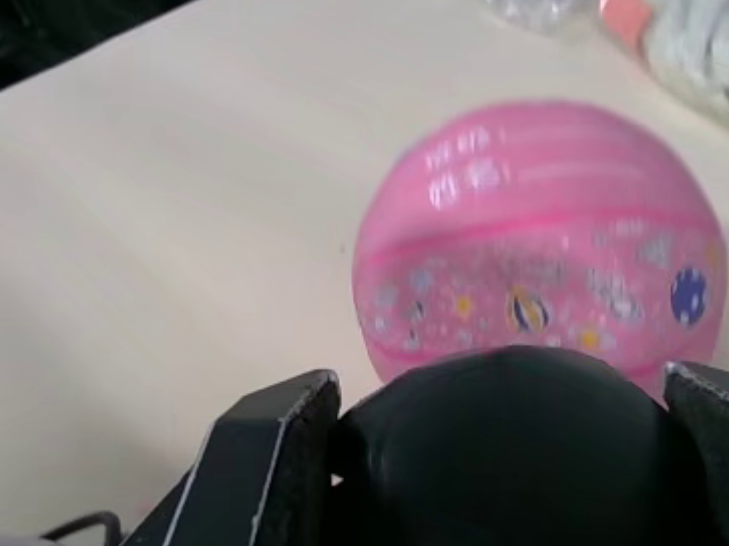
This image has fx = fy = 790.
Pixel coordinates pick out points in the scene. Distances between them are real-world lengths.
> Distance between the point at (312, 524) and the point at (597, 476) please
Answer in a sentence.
The point at (597, 476) lies at a distance from the point at (312, 524) of about 2.9 cm.
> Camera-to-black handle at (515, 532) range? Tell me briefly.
The depth of the black handle at (515, 532) is 7.2 cm.
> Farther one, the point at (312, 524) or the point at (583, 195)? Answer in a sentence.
Between the point at (312, 524) and the point at (583, 195), the one lying at greater depth is the point at (583, 195).
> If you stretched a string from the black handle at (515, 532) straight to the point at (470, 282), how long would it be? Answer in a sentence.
The actual distance between the black handle at (515, 532) and the point at (470, 282) is close to 25.6 cm.
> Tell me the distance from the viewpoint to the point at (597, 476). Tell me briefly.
The depth of the point at (597, 476) is 7.6 cm.
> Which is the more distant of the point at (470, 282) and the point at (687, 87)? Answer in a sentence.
Comparing the point at (470, 282) with the point at (687, 87), the object at greater depth is the point at (687, 87).
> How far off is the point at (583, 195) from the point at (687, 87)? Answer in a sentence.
Taking depth into account, the point at (687, 87) and the point at (583, 195) are 30.2 cm apart.
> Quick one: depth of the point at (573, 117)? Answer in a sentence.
The distance between the lens and the point at (573, 117) is 32.6 cm.
